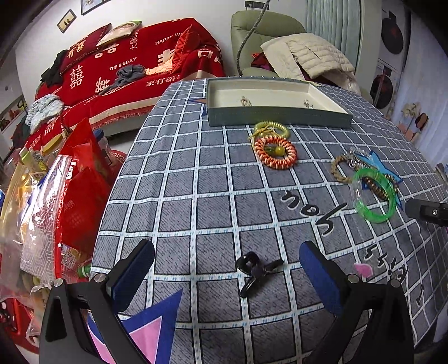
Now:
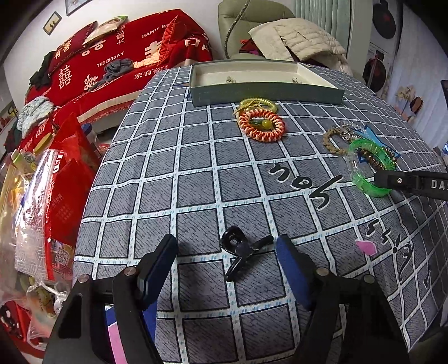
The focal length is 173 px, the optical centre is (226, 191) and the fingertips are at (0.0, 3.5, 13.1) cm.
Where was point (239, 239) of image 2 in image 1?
[254, 262]
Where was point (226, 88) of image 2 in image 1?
[242, 110]
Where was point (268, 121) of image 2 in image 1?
[281, 148]
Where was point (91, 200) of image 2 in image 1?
[108, 213]
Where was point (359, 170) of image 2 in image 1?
[361, 198]
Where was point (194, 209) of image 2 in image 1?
[212, 232]
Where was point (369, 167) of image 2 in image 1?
[372, 194]
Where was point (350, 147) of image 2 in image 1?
[355, 176]
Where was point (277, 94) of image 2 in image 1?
[289, 118]
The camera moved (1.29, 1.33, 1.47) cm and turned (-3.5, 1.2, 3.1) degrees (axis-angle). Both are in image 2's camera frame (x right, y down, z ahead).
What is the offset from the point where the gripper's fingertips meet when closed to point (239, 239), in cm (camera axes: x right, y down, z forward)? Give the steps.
In image 1: (254, 262)
Lens distortion: too large to triangulate
Estimated depth: about 10.8 cm
Right of the camera = (x - centre x) * depth / focal length = (239 - 226) * 10.8 / 173 = 0.8 cm
Down from the camera = (y - centre y) * depth / focal length = (239 - 191) * 10.8 / 173 = 3.0 cm
Offset = (right, down, depth) - fingertips = (0.8, 3.0, 10.8) - (0.0, 3.5, 13.1) = (0.8, -0.5, -2.3) cm
Between the fingers? yes
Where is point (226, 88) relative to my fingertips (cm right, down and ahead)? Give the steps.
In image 1: (242, 110)
Lens distortion: too large to triangulate
Estimated depth: about 23.1 cm
Right of the camera: about 0.1 cm
Down from the camera: about -15.8 cm
Offset = (right, down, depth) - fingertips = (0.1, -15.8, 23.1) - (0.0, 3.5, 13.1) = (0.1, -19.3, 10.0) cm
Between the fingers? no
